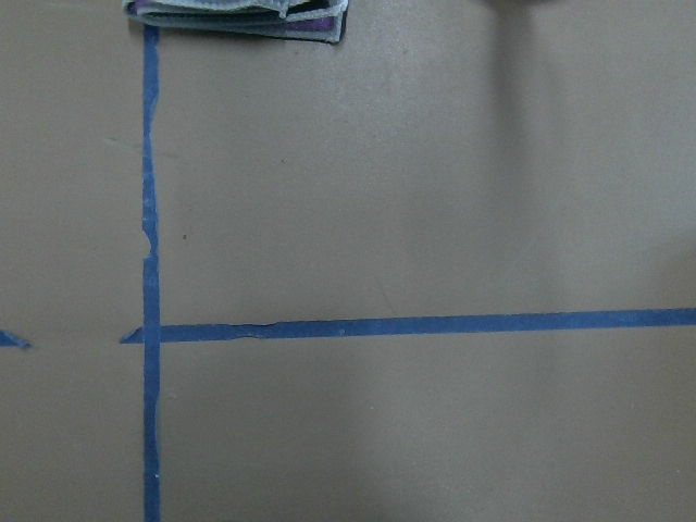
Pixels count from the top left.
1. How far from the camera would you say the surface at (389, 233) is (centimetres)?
30.1
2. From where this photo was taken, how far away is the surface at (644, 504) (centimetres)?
29.0
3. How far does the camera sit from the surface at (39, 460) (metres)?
0.299
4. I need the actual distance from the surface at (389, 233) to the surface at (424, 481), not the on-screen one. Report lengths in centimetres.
14.7
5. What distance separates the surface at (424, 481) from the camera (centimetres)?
29.4
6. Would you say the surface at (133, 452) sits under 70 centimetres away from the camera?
Yes
